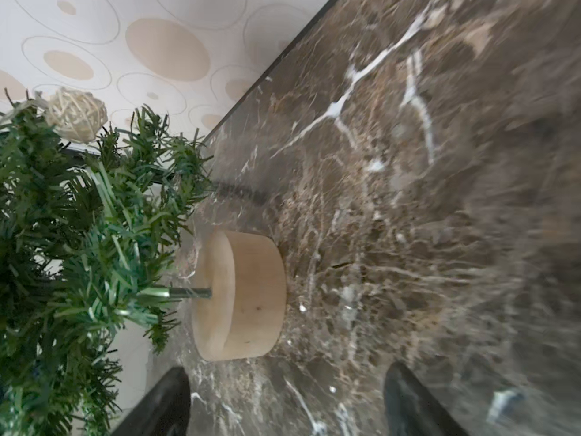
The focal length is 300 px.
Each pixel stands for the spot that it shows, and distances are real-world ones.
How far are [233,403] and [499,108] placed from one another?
1.067 ft

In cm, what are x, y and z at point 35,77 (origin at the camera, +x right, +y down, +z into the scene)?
(-38.6, -19.8, 43.6)

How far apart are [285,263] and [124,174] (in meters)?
0.147

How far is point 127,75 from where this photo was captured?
0.431m

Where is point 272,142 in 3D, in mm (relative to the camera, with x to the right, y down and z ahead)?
(-19, -75, 315)

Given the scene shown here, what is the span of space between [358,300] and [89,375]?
0.186 meters

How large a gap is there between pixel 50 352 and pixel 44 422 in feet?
0.116

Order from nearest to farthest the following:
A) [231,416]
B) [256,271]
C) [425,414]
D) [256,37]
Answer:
[425,414]
[256,271]
[231,416]
[256,37]

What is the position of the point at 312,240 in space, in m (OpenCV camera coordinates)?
(0.018, 0.016, 0.239)

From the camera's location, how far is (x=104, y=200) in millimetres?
162

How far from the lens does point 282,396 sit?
24.5 centimetres

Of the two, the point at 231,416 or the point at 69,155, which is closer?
the point at 69,155

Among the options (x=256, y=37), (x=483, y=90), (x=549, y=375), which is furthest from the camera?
(x=256, y=37)

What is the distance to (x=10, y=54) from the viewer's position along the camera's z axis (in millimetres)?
392

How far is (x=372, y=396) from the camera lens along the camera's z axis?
0.173m

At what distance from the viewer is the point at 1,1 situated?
31.7 centimetres

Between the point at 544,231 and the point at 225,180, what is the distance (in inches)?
14.01

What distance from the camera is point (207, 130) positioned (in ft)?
1.841

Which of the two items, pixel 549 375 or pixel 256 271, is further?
pixel 256 271

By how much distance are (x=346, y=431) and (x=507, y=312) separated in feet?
0.390

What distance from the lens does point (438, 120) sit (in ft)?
0.530

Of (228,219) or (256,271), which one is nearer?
(256,271)

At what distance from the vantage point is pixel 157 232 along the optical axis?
15.5 cm
